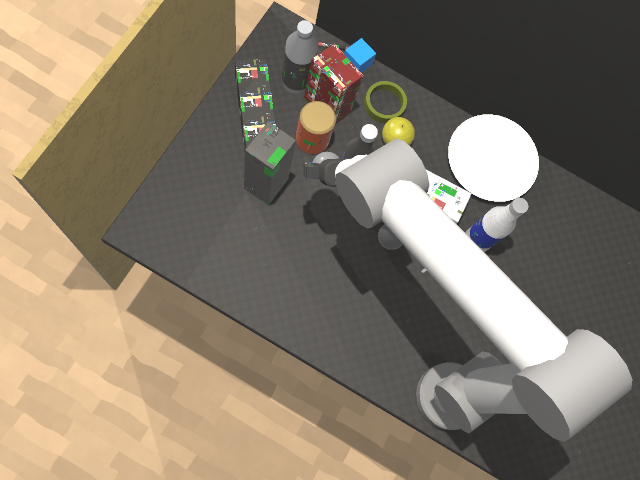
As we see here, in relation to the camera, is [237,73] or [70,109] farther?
[237,73]

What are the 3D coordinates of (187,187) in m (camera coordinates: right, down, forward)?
(-0.277, -0.110, 1.395)

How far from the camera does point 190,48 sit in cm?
154.5

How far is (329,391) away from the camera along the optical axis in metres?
2.059

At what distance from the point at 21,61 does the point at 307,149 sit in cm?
132.9

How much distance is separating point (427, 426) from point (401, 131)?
60.9 centimetres

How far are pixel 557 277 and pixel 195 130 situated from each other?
0.841 metres

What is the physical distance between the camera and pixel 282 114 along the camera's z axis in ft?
4.812

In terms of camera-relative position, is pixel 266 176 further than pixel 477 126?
No

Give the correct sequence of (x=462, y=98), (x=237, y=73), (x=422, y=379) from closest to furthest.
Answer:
1. (x=422, y=379)
2. (x=237, y=73)
3. (x=462, y=98)

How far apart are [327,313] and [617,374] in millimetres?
643

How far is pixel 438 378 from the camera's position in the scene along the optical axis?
4.305 ft

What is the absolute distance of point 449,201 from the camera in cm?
138.4

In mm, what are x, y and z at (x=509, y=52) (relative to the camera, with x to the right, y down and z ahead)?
(502, -496, 1765)

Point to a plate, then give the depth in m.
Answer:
(493, 158), 1.494 m

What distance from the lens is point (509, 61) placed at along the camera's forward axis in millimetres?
1795

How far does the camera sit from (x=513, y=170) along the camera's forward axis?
149.2 centimetres

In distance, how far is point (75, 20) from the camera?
2.301 meters
